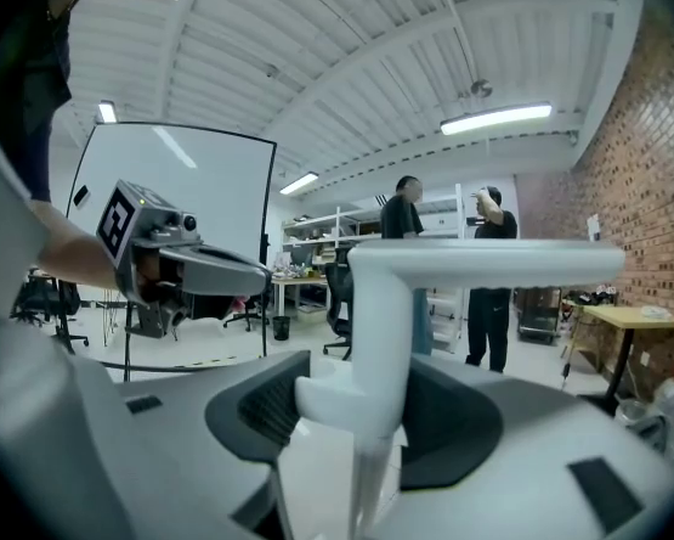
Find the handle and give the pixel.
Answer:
(380,313)

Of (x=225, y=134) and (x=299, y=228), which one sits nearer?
(x=225, y=134)

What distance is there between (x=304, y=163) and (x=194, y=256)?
370.8 cm

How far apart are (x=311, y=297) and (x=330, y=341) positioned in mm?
1996

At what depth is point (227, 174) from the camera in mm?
854

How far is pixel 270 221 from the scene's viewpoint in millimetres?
4296

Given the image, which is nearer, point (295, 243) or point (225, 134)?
point (225, 134)

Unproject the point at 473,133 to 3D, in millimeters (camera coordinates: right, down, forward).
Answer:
(1826, -1849, 1709)

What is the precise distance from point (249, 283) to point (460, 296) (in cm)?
229.4

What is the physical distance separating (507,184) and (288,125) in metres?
6.36

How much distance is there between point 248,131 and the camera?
224.9 centimetres

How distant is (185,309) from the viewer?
175mm

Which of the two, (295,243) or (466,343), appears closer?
(466,343)

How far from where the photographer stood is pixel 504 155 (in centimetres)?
171.3

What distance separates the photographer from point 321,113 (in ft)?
6.25

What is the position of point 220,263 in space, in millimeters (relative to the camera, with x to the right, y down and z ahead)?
(-107, -5, 155)

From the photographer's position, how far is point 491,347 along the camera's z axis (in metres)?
1.10

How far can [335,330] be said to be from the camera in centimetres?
173.3
